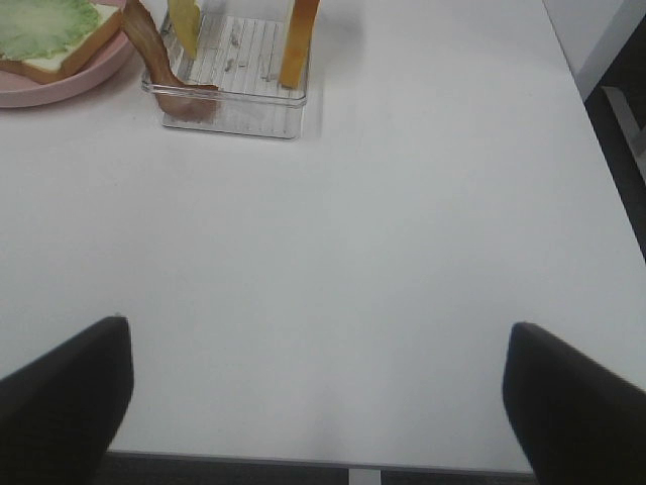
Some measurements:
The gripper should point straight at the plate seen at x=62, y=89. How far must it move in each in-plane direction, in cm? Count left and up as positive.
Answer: [21.0, 2.6]
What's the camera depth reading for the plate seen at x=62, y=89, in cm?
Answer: 42.4
